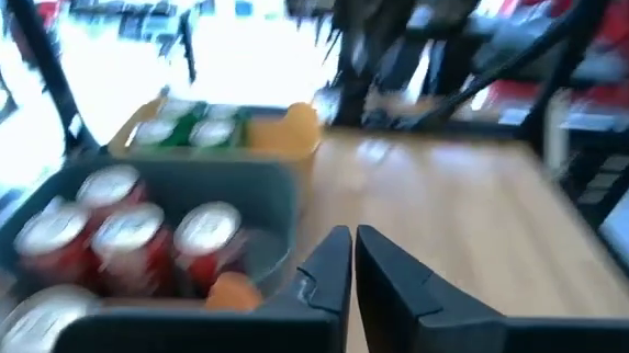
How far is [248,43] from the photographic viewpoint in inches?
110.44

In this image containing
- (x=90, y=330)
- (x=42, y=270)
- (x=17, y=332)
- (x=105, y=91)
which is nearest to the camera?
(x=90, y=330)

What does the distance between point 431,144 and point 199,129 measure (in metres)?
0.47

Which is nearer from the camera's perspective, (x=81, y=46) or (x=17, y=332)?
(x=17, y=332)

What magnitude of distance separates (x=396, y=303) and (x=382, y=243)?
27 millimetres

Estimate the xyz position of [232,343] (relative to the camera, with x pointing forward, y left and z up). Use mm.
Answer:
(34, 8, -16)

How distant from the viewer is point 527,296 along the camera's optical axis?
438 millimetres

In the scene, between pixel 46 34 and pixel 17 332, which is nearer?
pixel 17 332

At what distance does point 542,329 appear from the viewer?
3.4 cm

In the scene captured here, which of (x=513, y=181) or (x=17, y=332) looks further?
(x=513, y=181)

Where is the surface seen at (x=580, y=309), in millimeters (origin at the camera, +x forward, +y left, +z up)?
(424, -318, -160)

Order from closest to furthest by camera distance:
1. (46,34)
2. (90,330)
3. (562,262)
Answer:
(90,330), (562,262), (46,34)

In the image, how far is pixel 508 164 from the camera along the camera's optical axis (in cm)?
68.3

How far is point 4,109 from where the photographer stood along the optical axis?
103.12 inches

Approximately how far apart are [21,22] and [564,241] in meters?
2.21

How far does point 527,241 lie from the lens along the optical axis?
1.710ft

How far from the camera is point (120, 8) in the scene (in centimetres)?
200.2

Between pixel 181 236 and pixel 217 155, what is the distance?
13.9cm

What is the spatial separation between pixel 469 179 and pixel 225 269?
480 mm

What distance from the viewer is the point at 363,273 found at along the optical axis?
87mm

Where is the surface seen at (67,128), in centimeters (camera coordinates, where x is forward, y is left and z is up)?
(196.4, 139.5, 27.0)

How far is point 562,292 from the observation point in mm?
447

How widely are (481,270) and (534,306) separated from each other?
0.07 m
